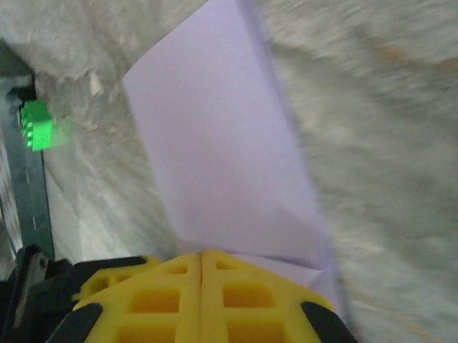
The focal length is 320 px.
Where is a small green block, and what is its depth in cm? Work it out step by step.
Position in the image: (36, 124)
Edge pixels: (33, 100), (40, 149)
Span in the image = sqrt((40 - 33)**2 + (149 - 100)**2) = 49 px
Actual span ~ 5.6 cm
Distance = focal length * actual span / span in the image = 320 * 5.6 / 49 = 36.6 cm
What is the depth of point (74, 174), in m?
0.32
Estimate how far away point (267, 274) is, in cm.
7.5
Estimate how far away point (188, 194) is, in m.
0.17
